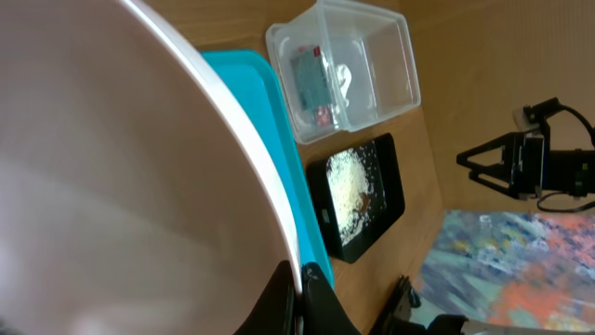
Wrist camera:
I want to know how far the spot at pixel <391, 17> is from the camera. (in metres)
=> around 0.569 meters
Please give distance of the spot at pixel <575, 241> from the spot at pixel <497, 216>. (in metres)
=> around 0.197 meters
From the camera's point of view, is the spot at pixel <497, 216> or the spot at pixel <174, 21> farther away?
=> the spot at pixel <497, 216>
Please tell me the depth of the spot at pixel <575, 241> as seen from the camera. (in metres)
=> around 0.870 meters
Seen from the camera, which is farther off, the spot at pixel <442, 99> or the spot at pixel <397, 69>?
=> the spot at pixel <442, 99>
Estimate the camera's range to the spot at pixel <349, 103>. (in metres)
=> around 0.610 meters
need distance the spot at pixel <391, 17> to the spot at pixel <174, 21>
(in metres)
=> around 0.408 meters
